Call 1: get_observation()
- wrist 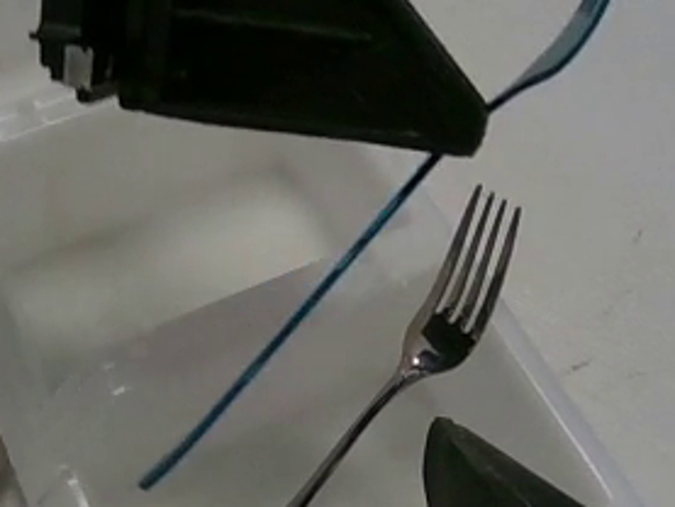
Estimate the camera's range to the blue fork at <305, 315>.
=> approx. 33.4 cm
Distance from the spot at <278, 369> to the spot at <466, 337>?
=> approx. 6.7 cm
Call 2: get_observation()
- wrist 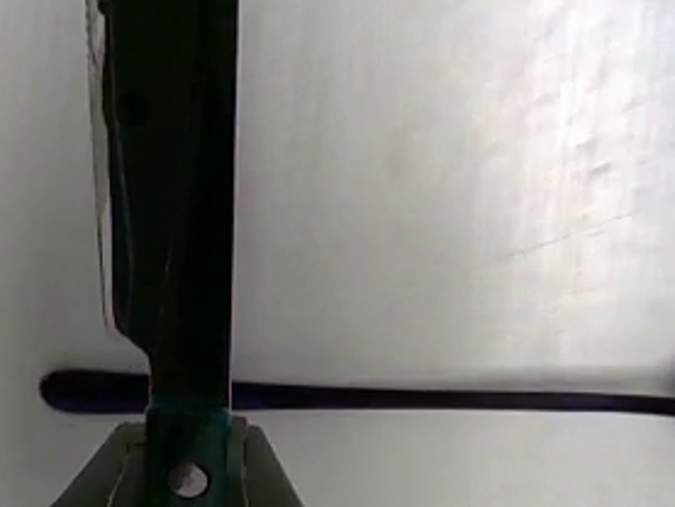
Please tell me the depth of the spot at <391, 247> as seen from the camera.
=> approx. 22.6 cm
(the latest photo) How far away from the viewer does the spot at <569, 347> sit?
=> approx. 22.8 cm
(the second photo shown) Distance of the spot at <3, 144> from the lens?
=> approx. 22.5 cm
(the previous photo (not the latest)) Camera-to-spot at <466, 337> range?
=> approx. 33.8 cm
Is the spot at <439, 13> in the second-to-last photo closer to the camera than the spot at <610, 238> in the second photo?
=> nope
